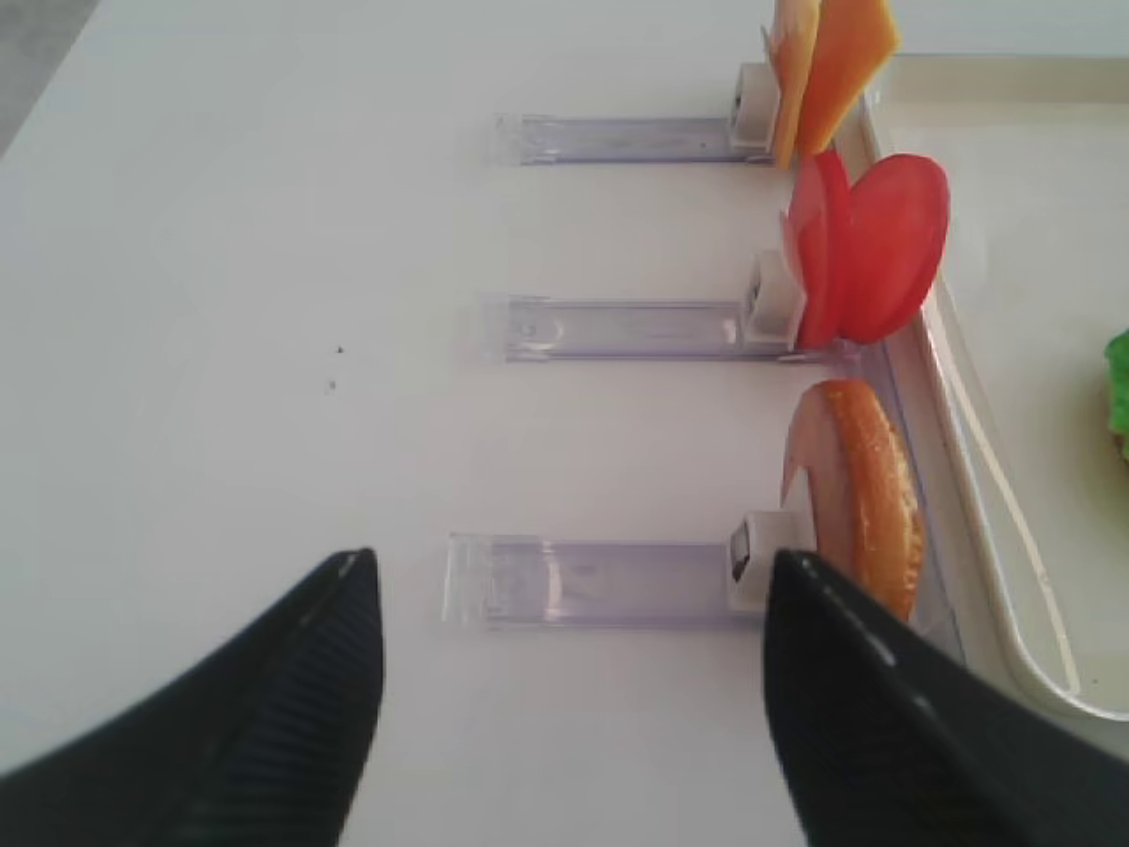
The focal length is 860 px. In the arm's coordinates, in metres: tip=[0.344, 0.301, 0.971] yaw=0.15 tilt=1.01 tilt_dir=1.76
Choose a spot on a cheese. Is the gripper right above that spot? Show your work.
Cheese: pixel (856, 39)
Going straight down, the gripper lands at: (600, 839)
Offset right in the image ≈ 0.130 m
Offset up in the image ≈ 0.321 m
Image right, in the arm's axes = (cos(yaw), sin(yaw)) = (cos(0.15), sin(0.15)) = (0.989, 0.149)
Image up, in the arm's axes = (-sin(yaw), cos(yaw)) = (-0.149, 0.989)
Move = offset right · image right + offset up · image up = 0.130 · (0.989, 0.149) + 0.321 · (-0.149, 0.989) = (0.081, 0.337) m
Target = tip + move = (0.344, 0.301) + (0.081, 0.337) = (0.425, 0.638) m
Distance to move = √(0.081² + 0.337²) = 0.347 m
Lined up (within 0.02 m)? 0.347 ≥ 0.02, so no
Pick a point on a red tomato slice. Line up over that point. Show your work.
Red tomato slice: pixel (900, 202)
Going straight down, the gripper lands at: (600, 839)
Offset right in the image ≈ 0.128 m
Offset up in the image ≈ 0.215 m
Image right, in the arm's axes = (cos(yaw), sin(yaw)) = (cos(0.15), sin(0.15)) = (0.989, 0.149)
Image up, in the arm's axes = (-sin(yaw), cos(yaw)) = (-0.149, 0.989)
Move = offset right · image right + offset up · image up = 0.128 · (0.989, 0.149) + 0.215 · (-0.149, 0.989) = (0.095, 0.232) m
Target = tip + move = (0.344, 0.301) + (0.095, 0.232) = (0.439, 0.533) m
Distance to move = √(0.095² + 0.232²) = 0.251 m
Lined up already (within 0.02 m)? 0.251 ≥ 0.02, so no
